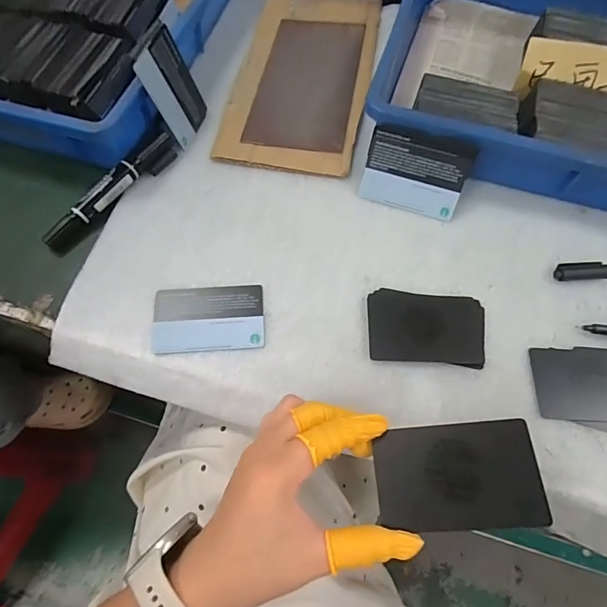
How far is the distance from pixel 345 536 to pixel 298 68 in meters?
0.440

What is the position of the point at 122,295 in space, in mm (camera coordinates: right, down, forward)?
(-145, -7, 346)

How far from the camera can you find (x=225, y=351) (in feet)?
1.085

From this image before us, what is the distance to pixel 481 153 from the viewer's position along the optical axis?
1.172ft

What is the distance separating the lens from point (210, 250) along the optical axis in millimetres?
367

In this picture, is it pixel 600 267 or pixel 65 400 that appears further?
pixel 65 400

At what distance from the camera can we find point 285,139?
41.5 cm

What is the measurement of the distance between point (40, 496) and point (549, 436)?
3.012ft

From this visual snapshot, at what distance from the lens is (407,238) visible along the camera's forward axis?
0.380 m

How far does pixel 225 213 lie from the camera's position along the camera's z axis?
0.386 m

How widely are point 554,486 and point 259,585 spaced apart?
21.0cm

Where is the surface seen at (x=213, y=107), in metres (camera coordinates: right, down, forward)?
(-0.091, -0.199, 0.439)

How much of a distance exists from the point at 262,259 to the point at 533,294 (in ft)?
0.739

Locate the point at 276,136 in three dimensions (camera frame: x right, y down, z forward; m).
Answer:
(-0.026, -0.160, 0.414)

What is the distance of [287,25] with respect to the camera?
49.2 centimetres

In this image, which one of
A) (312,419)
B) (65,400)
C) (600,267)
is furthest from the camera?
(65,400)

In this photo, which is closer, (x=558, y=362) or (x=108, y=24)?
(x=558, y=362)

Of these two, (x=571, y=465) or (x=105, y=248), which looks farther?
(x=105, y=248)

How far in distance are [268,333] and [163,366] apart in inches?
3.23

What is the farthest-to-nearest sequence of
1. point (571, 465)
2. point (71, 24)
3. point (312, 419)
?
point (71, 24)
point (571, 465)
point (312, 419)

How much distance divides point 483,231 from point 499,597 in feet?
2.918

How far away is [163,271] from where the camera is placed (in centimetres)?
35.6

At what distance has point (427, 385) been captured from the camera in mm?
325
